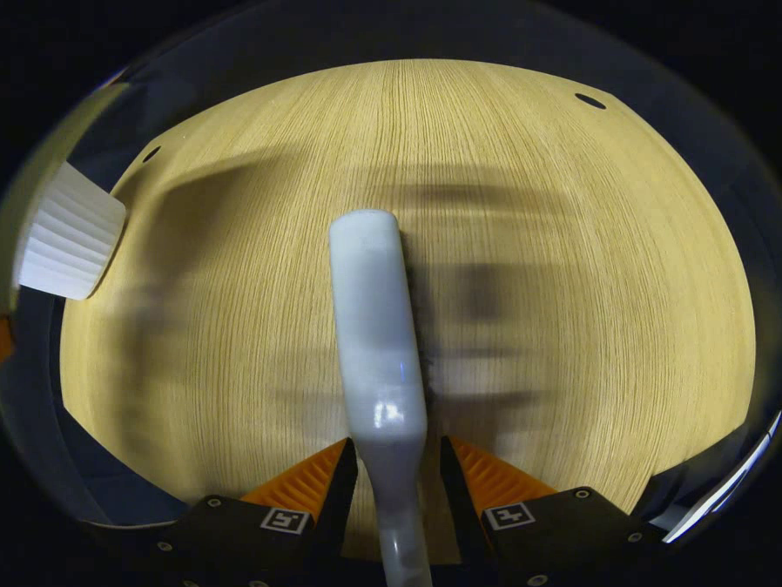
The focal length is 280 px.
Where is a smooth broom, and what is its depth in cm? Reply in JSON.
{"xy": [378, 331], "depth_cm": 11.7}
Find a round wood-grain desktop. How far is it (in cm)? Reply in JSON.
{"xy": [569, 287], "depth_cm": 14.7}
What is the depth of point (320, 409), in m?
0.15
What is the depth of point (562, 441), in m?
0.13
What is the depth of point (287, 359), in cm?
15.9
